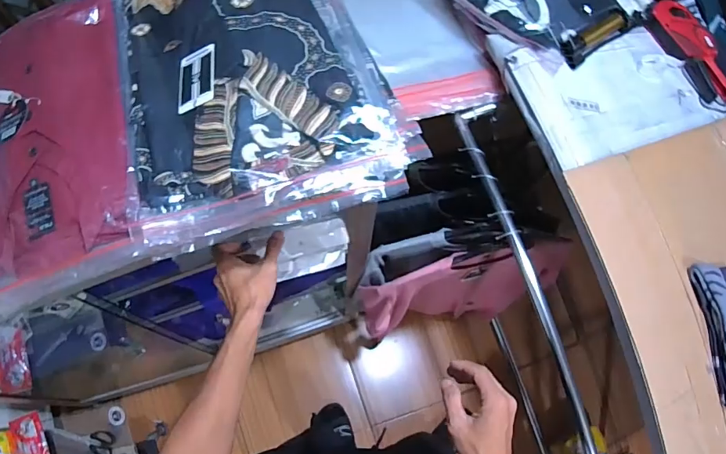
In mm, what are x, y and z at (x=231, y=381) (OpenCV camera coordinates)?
(-144, 171, 500)

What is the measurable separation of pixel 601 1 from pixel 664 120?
258 millimetres

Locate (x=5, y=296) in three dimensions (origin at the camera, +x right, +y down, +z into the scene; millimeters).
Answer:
(-394, 72, 421)

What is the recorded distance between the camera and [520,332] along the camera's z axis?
149.3 centimetres

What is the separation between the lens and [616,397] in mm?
1460

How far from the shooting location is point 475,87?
77.9 centimetres

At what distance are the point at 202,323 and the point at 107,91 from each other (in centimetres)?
66.2

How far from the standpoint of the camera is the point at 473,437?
49.0cm

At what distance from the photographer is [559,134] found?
0.67 metres

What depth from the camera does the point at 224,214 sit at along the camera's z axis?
0.48 metres

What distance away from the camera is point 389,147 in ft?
1.70

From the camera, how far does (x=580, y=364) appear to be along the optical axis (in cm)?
149.7

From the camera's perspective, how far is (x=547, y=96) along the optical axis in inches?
27.21

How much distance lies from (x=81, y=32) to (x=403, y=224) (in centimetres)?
67.2

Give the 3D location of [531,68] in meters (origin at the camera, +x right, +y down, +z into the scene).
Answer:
(0.268, -0.251, 0.699)
